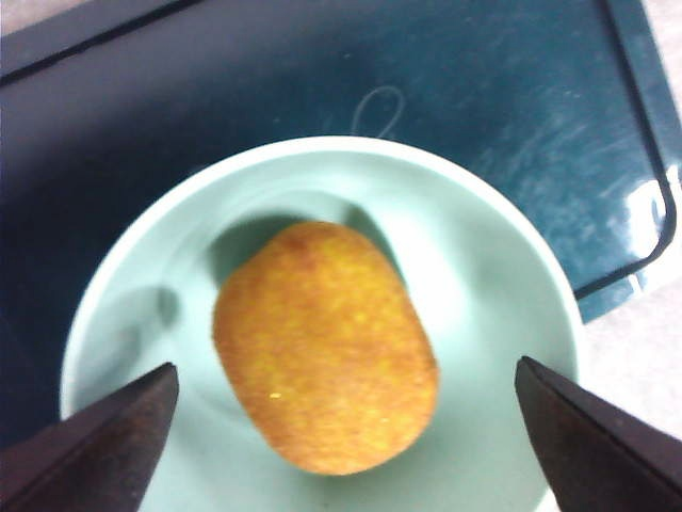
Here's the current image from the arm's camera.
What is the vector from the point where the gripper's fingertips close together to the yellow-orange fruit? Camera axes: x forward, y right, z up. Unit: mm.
[0, -7, 7]
